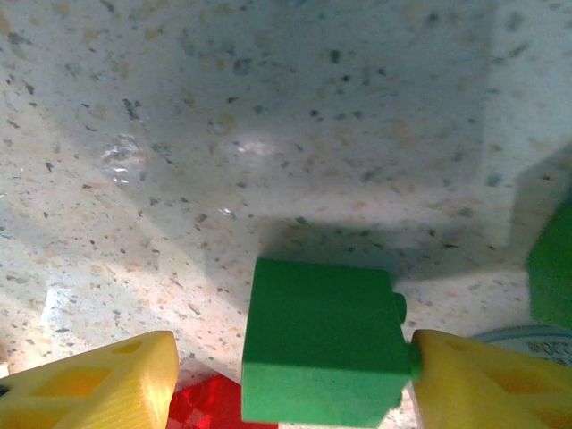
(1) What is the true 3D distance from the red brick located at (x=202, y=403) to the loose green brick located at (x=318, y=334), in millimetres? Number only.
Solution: 85
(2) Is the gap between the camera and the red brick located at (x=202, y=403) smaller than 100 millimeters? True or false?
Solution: False
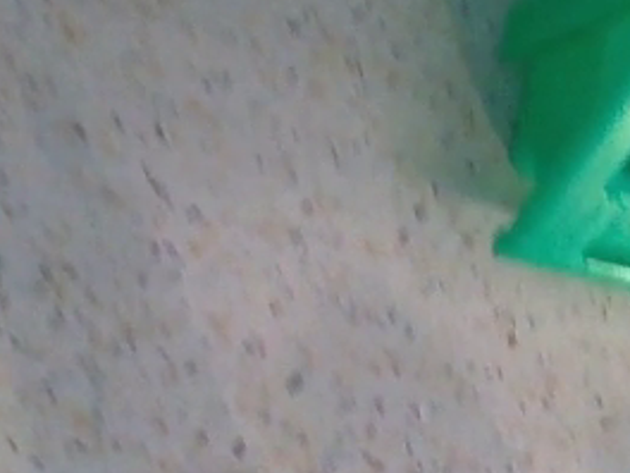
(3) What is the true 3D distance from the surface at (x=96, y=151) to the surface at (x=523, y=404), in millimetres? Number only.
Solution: 116
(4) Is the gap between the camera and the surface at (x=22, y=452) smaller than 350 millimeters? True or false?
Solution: True
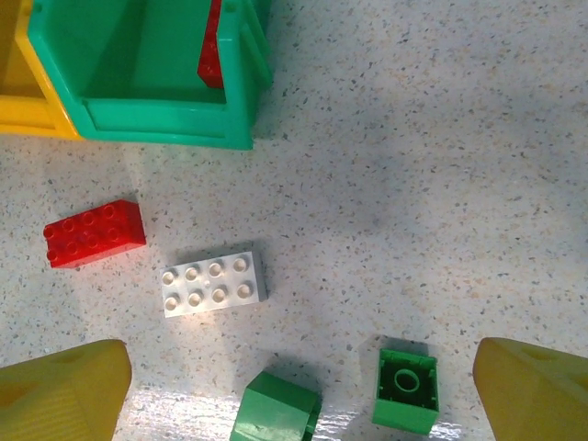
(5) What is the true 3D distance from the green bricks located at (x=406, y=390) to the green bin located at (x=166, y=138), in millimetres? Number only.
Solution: 207
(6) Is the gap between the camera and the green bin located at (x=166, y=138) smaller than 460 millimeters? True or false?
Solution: True
